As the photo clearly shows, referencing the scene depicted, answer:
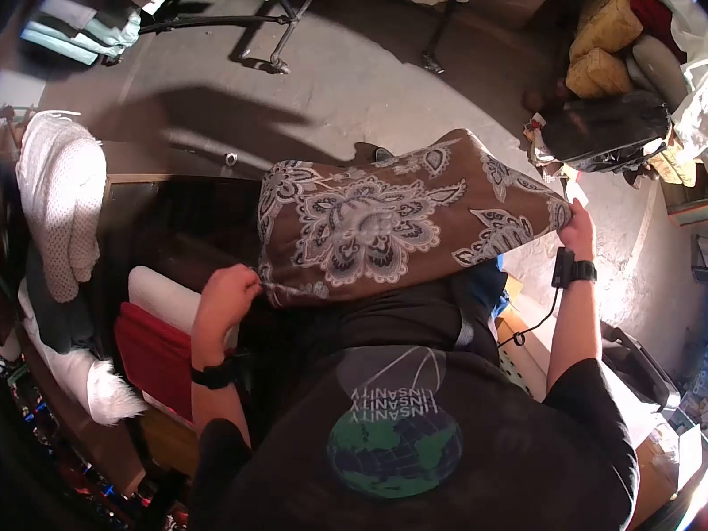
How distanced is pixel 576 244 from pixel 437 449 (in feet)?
1.405

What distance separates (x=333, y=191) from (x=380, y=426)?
421 millimetres

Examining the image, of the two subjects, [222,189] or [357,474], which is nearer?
[357,474]

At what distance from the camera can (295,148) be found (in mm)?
1142

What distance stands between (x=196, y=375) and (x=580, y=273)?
64.9 centimetres

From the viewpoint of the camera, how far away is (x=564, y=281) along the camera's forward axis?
35.5cm

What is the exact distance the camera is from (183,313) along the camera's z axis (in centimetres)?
42.6

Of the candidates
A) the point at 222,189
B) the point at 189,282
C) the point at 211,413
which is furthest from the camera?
the point at 222,189

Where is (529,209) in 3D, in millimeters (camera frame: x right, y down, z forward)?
(322, -101, 415)

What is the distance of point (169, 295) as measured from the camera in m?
0.439

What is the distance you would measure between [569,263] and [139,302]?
80.7 cm

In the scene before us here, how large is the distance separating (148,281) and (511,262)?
1397 millimetres

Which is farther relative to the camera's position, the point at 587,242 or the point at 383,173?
the point at 383,173

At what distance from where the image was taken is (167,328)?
1.332ft

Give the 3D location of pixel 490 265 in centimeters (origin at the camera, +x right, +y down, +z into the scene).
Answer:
(24.1, 0.2, 43.6)

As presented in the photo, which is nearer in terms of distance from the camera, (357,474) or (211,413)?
(357,474)

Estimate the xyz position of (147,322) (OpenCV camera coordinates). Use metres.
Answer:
(-0.397, 0.111, 0.399)

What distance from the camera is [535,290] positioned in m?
1.137

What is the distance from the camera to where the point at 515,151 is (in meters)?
1.000

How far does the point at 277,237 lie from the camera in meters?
0.471

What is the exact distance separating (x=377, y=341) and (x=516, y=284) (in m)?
0.438

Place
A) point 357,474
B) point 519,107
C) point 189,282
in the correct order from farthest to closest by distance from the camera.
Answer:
point 519,107
point 189,282
point 357,474

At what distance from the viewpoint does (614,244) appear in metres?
1.065
